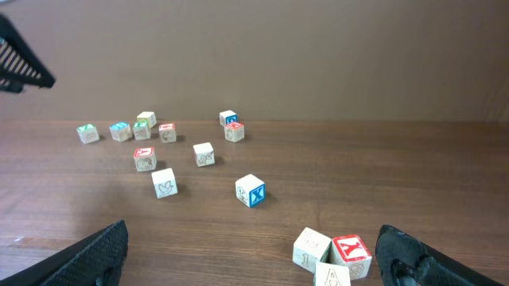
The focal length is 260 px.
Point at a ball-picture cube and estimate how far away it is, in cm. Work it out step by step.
Pixel: (163, 177)
Edge pixels: (161, 170), (168, 195)
Size in the image = √((168 - 161)² + (195 - 170)²) = 26 px
Physical size ≈ 3.9 cm
Distance from the camera = focal length · physical size / size in the image = 260 · 3.9 / 26 = 39.0 cm
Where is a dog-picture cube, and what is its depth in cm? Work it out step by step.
Pixel: (250, 186)
Edge pixels: (237, 197), (264, 183)
Size in the image = √((264 - 237)² + (197 - 183)²) = 30 px
Physical size ≈ 4.3 cm
Distance from the camera = focal length · physical size / size in the image = 260 · 4.3 / 30 = 37.3 cm
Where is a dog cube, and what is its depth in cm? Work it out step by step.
Pixel: (312, 245)
Edge pixels: (302, 266), (319, 233)
Size in the image = √((319 - 302)² + (266 - 233)²) = 37 px
Physical size ≈ 3.9 cm
Distance from the camera = focal length · physical size / size in the image = 260 · 3.9 / 37 = 27.4 cm
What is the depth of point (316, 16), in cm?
50.2
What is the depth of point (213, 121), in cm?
61.8
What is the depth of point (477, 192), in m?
0.37
